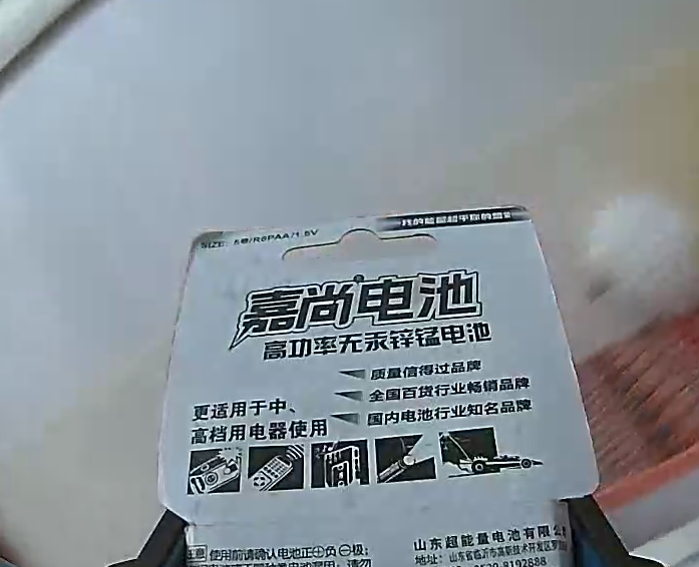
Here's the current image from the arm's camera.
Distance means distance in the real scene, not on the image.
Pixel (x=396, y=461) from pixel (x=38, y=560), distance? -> About 48.9 inches.
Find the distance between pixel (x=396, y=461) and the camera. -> About 4.1 inches.
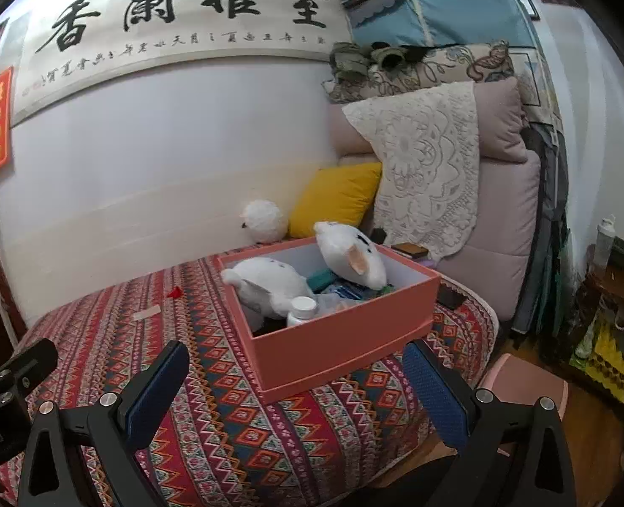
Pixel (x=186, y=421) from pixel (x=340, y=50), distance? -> About 50.4 inches.
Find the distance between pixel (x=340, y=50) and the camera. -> About 33.4 inches.
